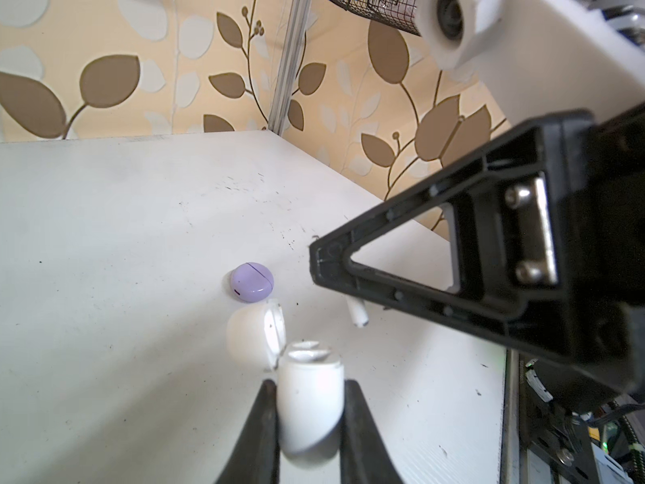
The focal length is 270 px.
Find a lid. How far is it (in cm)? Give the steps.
Location: (256, 338)
Endpoints: (226, 340), (285, 333)
Size in the image = √((285 − 226)² + (340 − 333)²) = 59 px
Real size ≈ 1.9 cm
Distance = focal length × real size ÷ size in the image = 270 × 1.9 ÷ 59 = 8.7 cm
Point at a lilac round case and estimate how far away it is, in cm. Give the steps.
Location: (250, 276)
Endpoints: (236, 294), (267, 269)
Size in the image = √((267 − 236)² + (294 − 269)²) = 40 px
Real size ≈ 4.6 cm
Distance = focal length × real size ÷ size in the image = 270 × 4.6 ÷ 40 = 31.1 cm
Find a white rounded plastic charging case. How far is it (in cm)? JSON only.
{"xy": [307, 365], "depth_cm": 7.6}
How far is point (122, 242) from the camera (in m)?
0.32
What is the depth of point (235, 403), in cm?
22.7
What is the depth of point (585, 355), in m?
0.07
